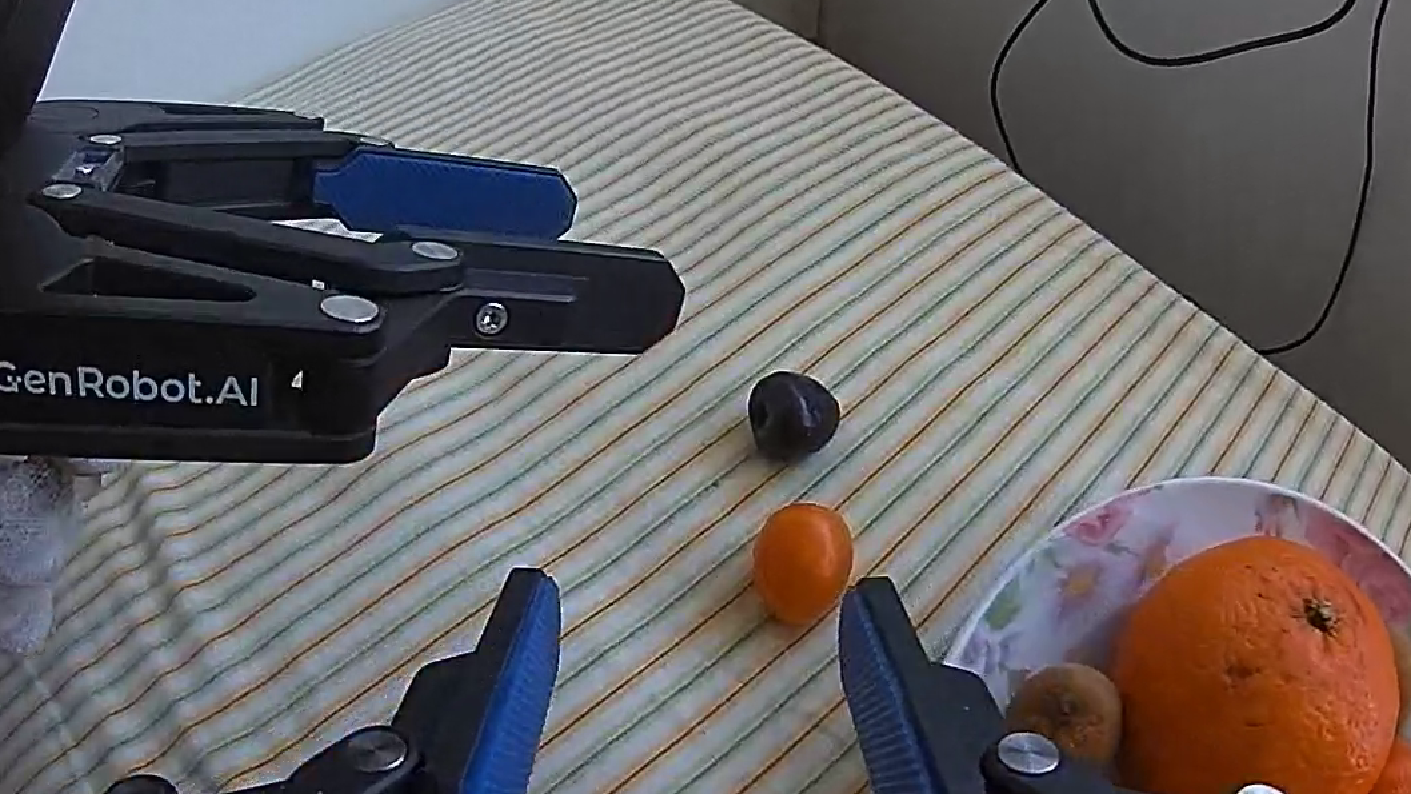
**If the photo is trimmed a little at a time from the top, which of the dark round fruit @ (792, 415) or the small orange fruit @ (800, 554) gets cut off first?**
the dark round fruit

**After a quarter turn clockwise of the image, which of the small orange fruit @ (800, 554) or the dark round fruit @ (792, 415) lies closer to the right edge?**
the dark round fruit

